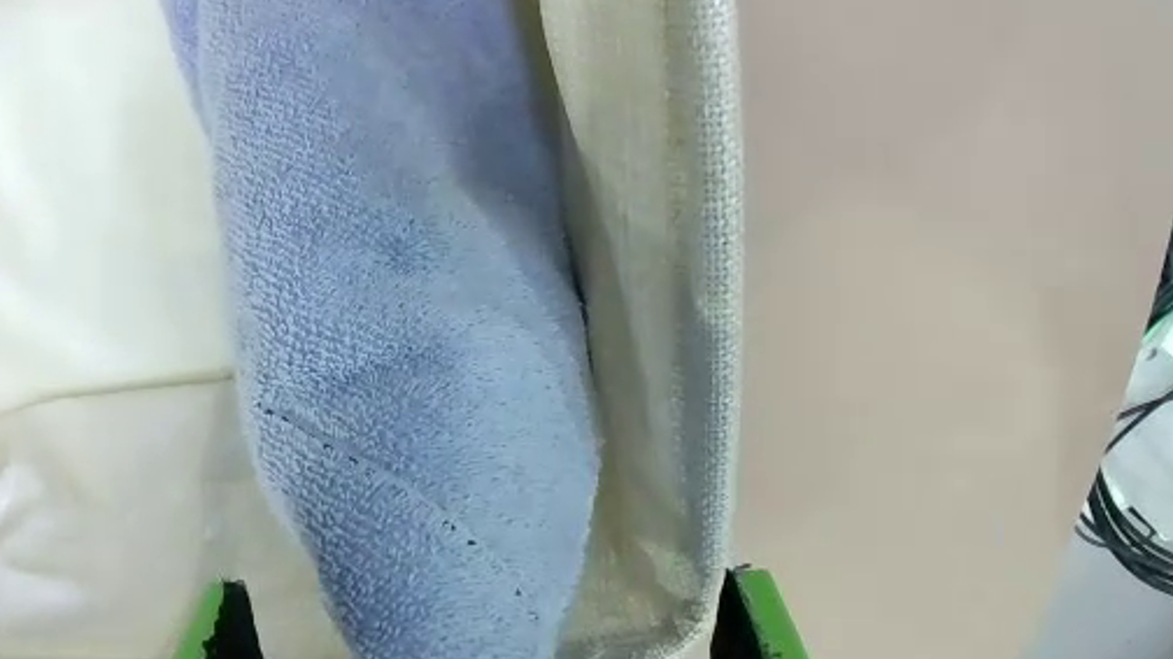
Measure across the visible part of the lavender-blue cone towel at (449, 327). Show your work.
Real span: about 6.9 cm
Endpoints: (241, 369), (579, 302)
Span in the image = sqrt((579 - 241)^2 + (369 - 302)^2) = 345 px
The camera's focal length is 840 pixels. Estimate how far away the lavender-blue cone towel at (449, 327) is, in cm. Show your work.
Depth = focal length * real span / span in the image = 840 * 6.9 / 345 = 16.8 cm
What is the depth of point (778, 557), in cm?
36.9
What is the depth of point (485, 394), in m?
0.14
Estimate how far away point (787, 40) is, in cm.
23.9
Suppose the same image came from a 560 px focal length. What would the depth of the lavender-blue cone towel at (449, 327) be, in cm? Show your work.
Depth = focal length * real span / span in the image = 560 * 6.9 / 345 = 11.2 cm
